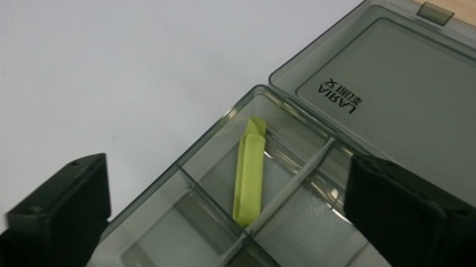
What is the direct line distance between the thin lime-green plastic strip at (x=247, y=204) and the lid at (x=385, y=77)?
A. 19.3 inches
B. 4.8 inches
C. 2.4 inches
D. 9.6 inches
B
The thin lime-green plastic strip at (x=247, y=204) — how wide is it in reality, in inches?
0.6 inches
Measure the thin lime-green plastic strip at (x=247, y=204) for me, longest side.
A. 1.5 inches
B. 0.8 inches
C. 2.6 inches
C
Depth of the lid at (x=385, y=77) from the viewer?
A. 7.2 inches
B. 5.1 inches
A
